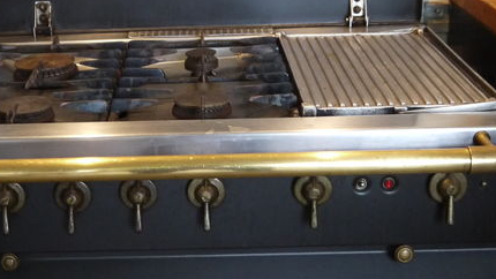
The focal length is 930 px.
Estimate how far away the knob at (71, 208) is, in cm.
120.8
